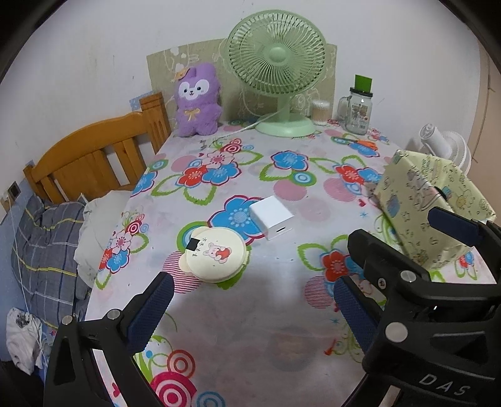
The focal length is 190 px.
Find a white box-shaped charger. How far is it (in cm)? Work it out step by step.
Pixel: (272, 218)
Opposite edges: (260, 200), (283, 232)
Size in pixels = sqrt((283 - 260)**2 + (232 - 200)**2) = 39 px
Physical size ~ 5.1 cm
Depth = focal length * physical size / size in pixels = 190 * 5.1 / 39 = 24.8 cm
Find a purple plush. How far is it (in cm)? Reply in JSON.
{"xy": [197, 100], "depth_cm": 42.3}
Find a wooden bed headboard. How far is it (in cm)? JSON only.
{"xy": [94, 157], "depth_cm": 53.2}
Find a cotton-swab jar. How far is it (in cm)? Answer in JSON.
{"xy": [320, 112], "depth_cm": 48.9}
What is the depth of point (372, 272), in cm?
7.0
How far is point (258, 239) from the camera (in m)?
0.237
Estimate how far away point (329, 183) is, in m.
0.308
